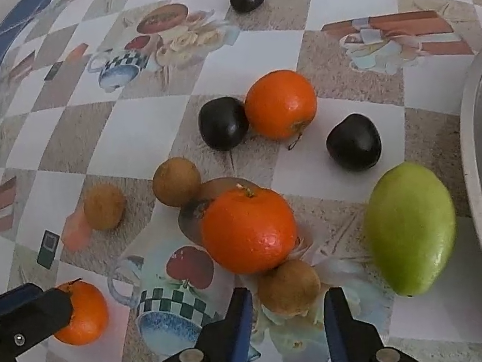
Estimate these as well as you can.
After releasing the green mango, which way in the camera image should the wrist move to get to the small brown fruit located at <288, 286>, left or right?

left

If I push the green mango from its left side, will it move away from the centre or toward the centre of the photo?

away from the centre

